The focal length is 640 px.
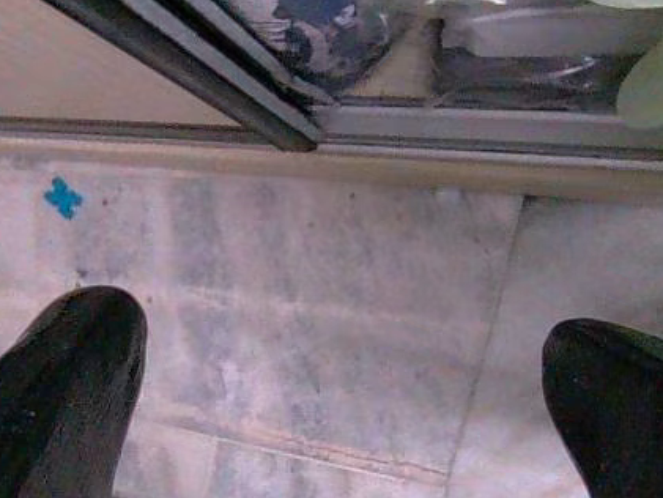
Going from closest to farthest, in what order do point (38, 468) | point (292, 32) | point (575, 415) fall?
1. point (38, 468)
2. point (575, 415)
3. point (292, 32)

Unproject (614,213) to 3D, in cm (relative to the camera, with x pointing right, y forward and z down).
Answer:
(27.1, 62.6, -3.3)

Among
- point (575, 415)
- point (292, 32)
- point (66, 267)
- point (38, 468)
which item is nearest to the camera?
point (38, 468)

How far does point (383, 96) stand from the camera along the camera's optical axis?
0.624m

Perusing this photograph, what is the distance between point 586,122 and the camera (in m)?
0.562

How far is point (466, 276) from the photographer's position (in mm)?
685

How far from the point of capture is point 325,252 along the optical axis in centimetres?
74.6

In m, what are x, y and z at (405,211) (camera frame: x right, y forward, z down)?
(0.080, 0.711, -0.039)

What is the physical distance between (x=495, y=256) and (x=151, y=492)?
0.511 metres

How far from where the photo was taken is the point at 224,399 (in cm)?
76.3

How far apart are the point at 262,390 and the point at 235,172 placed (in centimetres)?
26.2

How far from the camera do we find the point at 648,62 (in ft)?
1.655

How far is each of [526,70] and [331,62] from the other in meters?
0.170

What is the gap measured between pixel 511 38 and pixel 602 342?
0.509 m

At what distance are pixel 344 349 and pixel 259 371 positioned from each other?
0.110 meters

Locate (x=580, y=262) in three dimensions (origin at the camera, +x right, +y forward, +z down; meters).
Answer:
(0.244, 0.640, 0.014)

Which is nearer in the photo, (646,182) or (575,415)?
(575,415)

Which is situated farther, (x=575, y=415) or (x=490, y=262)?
(x=490, y=262)

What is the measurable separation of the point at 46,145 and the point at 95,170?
0.234ft

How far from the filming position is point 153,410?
794mm

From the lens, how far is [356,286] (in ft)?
2.396

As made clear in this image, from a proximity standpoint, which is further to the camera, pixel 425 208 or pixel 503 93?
pixel 425 208

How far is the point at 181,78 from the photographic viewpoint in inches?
19.22
